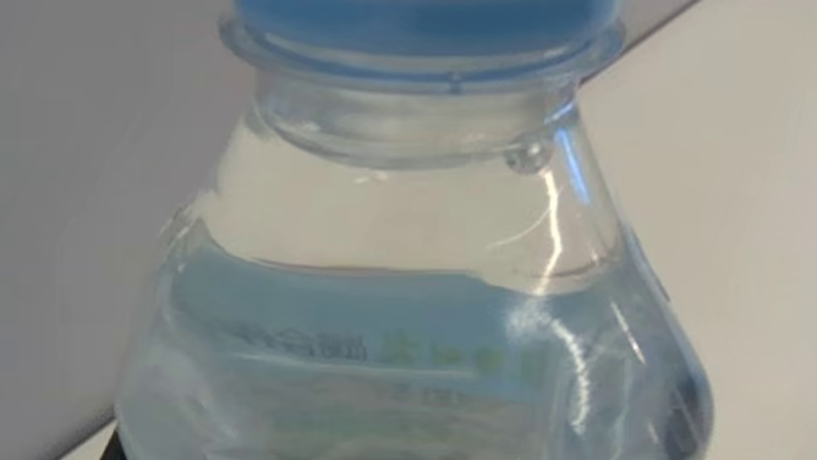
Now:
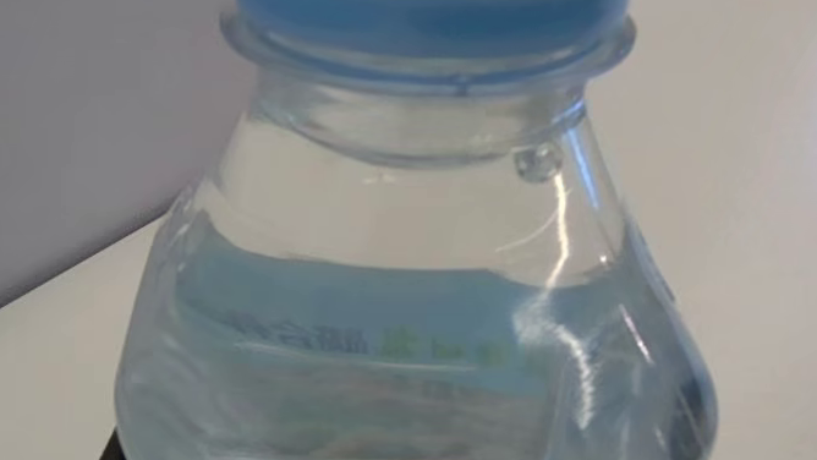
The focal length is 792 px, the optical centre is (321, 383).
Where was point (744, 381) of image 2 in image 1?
out of view
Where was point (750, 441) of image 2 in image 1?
out of view
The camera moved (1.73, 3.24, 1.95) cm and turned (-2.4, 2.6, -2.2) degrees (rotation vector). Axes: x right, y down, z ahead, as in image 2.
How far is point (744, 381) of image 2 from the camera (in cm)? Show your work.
Match in image 1: out of view, so can't triangulate
Depth by eye ≈ 25.2 cm
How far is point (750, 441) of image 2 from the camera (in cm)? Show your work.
Match in image 1: out of view, so can't triangulate
Depth by eye ≈ 23.4 cm
